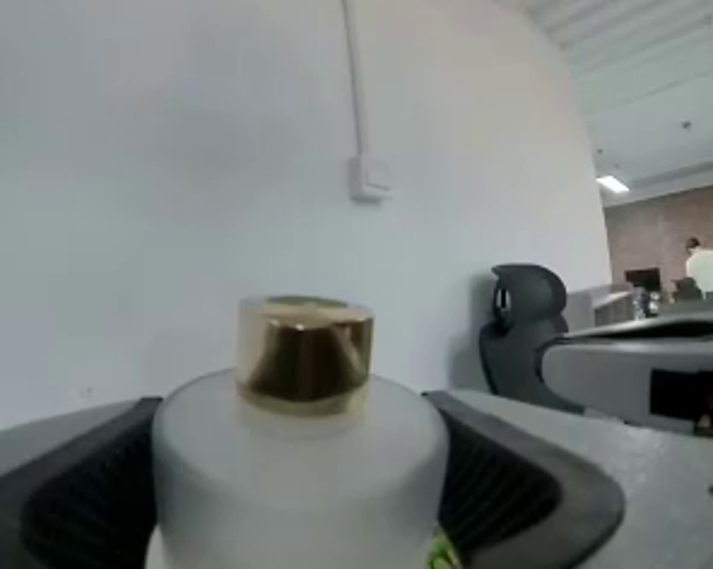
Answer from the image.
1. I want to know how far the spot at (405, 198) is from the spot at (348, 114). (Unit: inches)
Close to 9.0 inches.
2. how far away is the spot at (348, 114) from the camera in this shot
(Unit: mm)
I'd estimate 704 millimetres.
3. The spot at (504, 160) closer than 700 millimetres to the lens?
no
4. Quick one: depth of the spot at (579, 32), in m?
The depth is 1.830 metres.
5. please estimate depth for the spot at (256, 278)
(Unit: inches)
Close to 22.1 inches.
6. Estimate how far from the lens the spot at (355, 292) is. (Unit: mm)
I'd estimate 695 millimetres.
